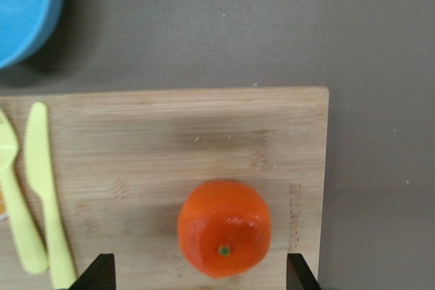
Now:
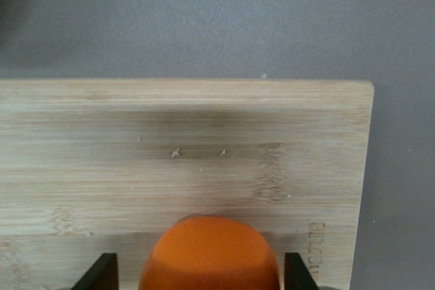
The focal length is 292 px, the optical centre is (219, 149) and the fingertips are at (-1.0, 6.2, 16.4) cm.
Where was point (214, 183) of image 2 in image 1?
[224, 159]
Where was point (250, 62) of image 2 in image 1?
[245, 76]
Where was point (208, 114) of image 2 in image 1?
[218, 112]
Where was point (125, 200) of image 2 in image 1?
[163, 172]
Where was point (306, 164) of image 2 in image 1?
[285, 144]
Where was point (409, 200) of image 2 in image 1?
[360, 168]
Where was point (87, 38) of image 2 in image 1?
[135, 63]
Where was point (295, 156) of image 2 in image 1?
[278, 138]
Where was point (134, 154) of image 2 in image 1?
[169, 140]
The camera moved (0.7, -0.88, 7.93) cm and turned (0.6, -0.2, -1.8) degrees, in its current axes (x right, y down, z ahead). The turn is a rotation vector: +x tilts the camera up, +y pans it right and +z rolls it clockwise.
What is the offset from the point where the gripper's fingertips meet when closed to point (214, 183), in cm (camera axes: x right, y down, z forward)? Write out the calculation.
Same point in image 1: (224, 159)
Lens distortion: small
With the camera's turn undone = (224, 159) rotated by (-0.6, 0.2, 1.8) degrees = (225, 162)
Disparity in y = 162 - 183 = -21 px
Pixels from centre = 162 - 149 = 13 px
Depth = (focal length * move down - pixels from centre * move ahead) / disparity = (292 * (-0.88) - 13 * 7.93) / (-21) = (-256.96 - 103.09) / (-21) = -360.05 / (-21) = 17.1 cm
Right of the camera = (x - centre x) * depth / focal length = (214 - 219) * 17.1 / 292 = -0.3 cm
Down from the camera = (y - centre y) * depth / focal length = (183 - 149) * 17.1 / 292 = 2.0 cm
From the fingertips = (right, down, depth) - fingertips = (-0.3, 2.0, 17.1) - (-1.0, 6.2, 16.4) = (0.7, -4.2, 0.7) cm
Would closing now pinch that exact spot? no
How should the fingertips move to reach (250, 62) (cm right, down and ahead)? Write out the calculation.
Same point in image 1: (245, 76)
Lens distortion: small
With the camera's turn undone = (245, 76) rotated by (-0.6, 0.2, 1.8) degrees = (248, 80)
Disparity in y = 80 - 62 = 18 px
Pixels from centre = 80 - 149 = -69 px
Depth = (focal length * move down - pixels from centre * move ahead) / disparity = (292 * (-0.88) - (-69) * 7.93) / 18 = (-256.96 - (-547.17)) / 18 = 290.21 / 18 = 16.1 cm
Right of the camera = (x - centre x) * depth / focal length = (250 - 219) * 16.1 / 292 = 1.7 cm
Down from the camera = (y - centre y) * depth / focal length = (62 - 149) * 16.1 / 292 = -4.8 cm
From the fingertips = (right, down, depth) - fingertips = (1.7, -4.8, 16.1) - (-1.0, 6.2, 16.4) = (2.7, -11.0, -0.3) cm
Would closing now pinch that exact spot? no
